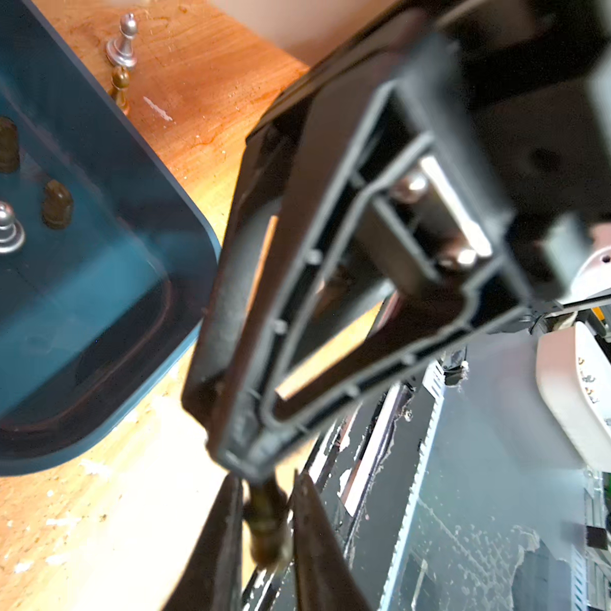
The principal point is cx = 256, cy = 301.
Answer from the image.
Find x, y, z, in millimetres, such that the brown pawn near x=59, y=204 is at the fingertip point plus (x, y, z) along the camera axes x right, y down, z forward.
(-123, -102, 111)
